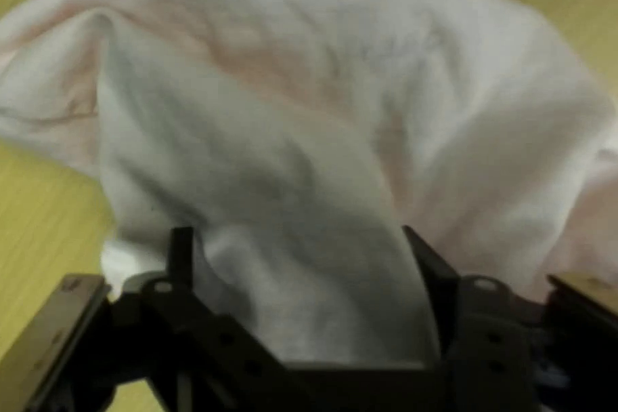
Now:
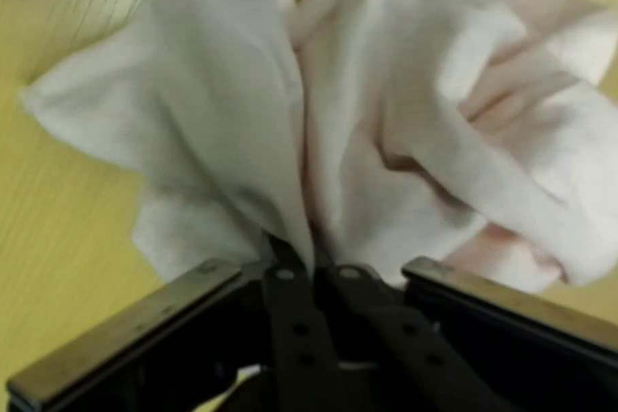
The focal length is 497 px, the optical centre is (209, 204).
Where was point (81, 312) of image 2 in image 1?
out of view
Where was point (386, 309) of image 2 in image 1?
on the gripper
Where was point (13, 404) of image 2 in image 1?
on the gripper
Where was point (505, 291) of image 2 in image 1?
moved
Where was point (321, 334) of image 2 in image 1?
on the gripper
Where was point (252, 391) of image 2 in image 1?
on the gripper
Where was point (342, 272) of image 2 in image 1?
on the gripper
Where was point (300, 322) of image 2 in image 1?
on the gripper
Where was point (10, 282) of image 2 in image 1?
out of view
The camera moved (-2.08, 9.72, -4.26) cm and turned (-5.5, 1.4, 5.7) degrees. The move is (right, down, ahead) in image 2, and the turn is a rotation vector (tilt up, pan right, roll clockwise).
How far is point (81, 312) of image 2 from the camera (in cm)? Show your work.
In image 1: out of view, so can't triangulate
Depth ≈ 35.6 cm
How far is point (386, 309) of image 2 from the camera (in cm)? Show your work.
In image 1: it moves with the camera, so can't triangulate
Depth ≈ 10.5 cm
